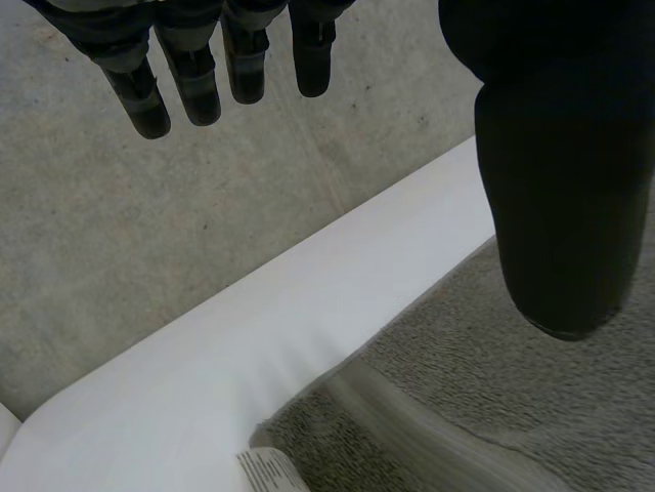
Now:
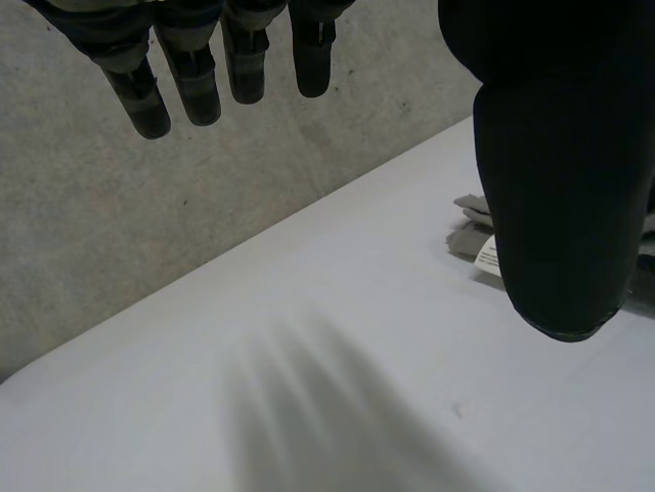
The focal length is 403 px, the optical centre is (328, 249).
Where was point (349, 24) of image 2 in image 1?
[365, 39]
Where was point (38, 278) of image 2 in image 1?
[61, 309]
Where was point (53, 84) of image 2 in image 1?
[72, 114]
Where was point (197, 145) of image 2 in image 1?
[215, 168]
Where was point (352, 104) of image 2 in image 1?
[370, 120]
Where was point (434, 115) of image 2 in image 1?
[452, 127]
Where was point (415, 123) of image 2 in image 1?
[432, 136]
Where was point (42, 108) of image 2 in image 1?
[61, 139]
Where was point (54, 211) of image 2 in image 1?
[76, 241]
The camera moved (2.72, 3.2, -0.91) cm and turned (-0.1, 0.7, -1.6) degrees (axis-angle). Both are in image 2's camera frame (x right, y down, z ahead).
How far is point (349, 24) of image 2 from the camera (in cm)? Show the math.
Same point in image 1: (365, 39)
Lens distortion: small
With the camera's turn undone = (365, 39) rotated by (0.1, -0.7, 1.6) degrees = (366, 39)
Shift in x = 366 − 349 = 17 px
Pixels from centre = 366 − 328 = 38 px
Depth = (focal length × move right − pixels from centre × move ahead) / shift = (403 × 2.72 − 38 × (-0.91)) / 17 = (1096.16 − (-34.58)) / 17 = 1130.74 / 17 = 66.5 cm
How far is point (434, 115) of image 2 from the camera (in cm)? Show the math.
Same point in image 1: (452, 127)
Lens distortion: small
With the camera's turn undone = (452, 127) rotated by (0.1, -0.7, 1.6) degrees = (450, 130)
Shift in x = 450 − 434 = 16 px
Pixels from centre = 450 − 328 = 122 px
Depth = (focal length × move right − pixels from centre × move ahead) / shift = (403 × 2.72 − 122 × (-0.91)) / 16 = (1096.16 − (-111.02)) / 16 = 1207.18 / 16 = 75.4 cm
